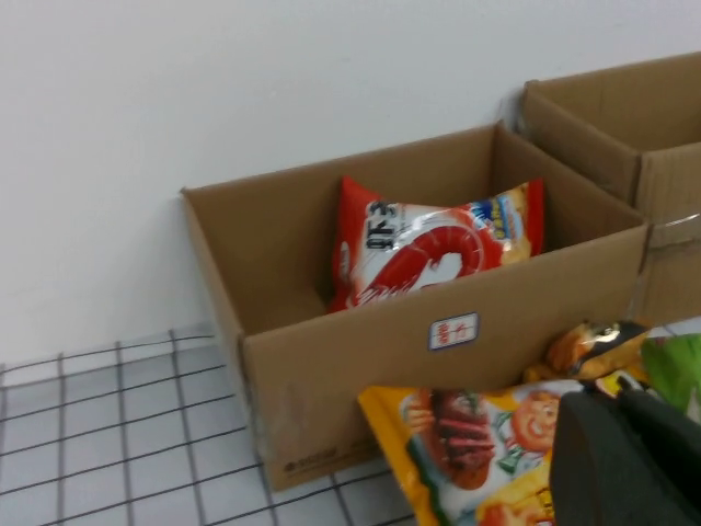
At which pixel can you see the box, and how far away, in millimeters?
(329,372), 415 millimeters

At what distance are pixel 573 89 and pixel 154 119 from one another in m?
0.388

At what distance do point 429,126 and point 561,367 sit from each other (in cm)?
25.7

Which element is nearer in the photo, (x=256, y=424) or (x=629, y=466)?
(x=629, y=466)

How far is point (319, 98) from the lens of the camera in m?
0.553

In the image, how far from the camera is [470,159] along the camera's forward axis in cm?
62.6

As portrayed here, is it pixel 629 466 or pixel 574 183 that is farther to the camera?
pixel 574 183

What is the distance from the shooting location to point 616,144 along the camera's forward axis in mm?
508

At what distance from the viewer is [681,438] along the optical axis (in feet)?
0.301

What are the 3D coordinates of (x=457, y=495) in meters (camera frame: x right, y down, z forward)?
(0.062, 0.124, 0.369)

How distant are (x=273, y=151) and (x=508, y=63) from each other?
0.231 metres

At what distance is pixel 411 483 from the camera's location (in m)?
0.384

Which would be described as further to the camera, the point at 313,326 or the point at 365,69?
the point at 365,69

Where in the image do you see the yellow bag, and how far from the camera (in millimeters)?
[460,439], 390 millimeters

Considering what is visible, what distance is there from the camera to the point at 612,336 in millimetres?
455

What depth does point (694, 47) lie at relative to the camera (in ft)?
2.197

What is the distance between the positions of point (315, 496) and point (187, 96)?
0.313 m

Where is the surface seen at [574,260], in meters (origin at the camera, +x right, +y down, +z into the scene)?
(0.154, -0.008, 0.449)

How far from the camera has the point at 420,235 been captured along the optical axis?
51.5 centimetres
